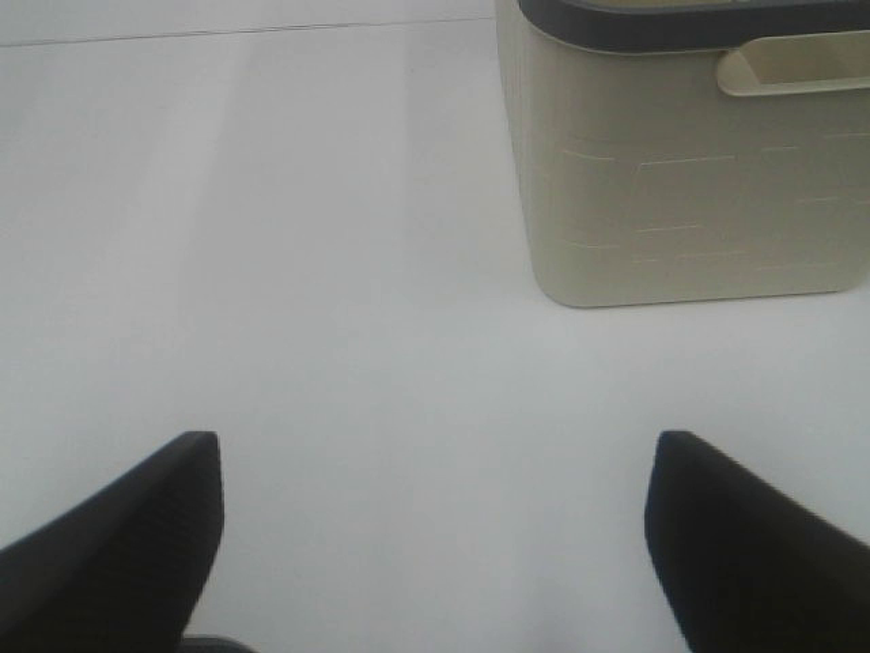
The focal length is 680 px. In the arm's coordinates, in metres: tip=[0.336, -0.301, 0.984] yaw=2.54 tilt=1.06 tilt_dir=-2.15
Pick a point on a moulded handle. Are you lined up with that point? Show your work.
Moulded handle: pixel (802, 64)
Going straight down, the gripper lands: below the image
Gap right in the image ~ 0.165 m
Gap up in the image ~ 0.220 m
Image right, in the arm's axes = (cos(yaw), sin(yaw)) = (cos(2.54), sin(2.54)) = (-0.824, 0.566)
Image up, in the arm's axes = (-sin(yaw), cos(yaw)) = (-0.566, -0.824)
Move = gap right * image right + gap up * image up = 0.165 * (-0.824, 0.566) + 0.220 * (-0.566, -0.824) = (-0.260, -0.088) m
Target = tip + move = (0.336, -0.301) + (-0.260, -0.088) = (0.076, -0.389) m
Length of the move = sqrt((-0.260)**2 + (-0.088)**2) = 0.274 m
Lined up (within 0.02 m)? 0.274 >= 0.02, so no
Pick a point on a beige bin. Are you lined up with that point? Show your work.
Beige bin: pixel (680, 178)
Going straight down, the gripper lands: below the image
Gap right in the image ~ 0.121 m
Gap up in the image ~ 0.207 m
Image right, in the arm's axes = (cos(yaw), sin(yaw)) = (cos(2.54), sin(2.54)) = (-0.824, 0.566)
Image up, in the arm's axes = (-sin(yaw), cos(yaw)) = (-0.566, -0.824)
Move = gap right * image right + gap up * image up = 0.121 * (-0.824, 0.566) + 0.207 * (-0.566, -0.824) = (-0.217, -0.102) m
Target = tip + move = (0.336, -0.301) + (-0.217, -0.102) = (0.119, -0.403) m
Length of the move = sqrt((-0.217)**2 + (-0.102)**2) = 0.240 m
Lined up (within 0.02 m)? 0.240 >= 0.02, so no
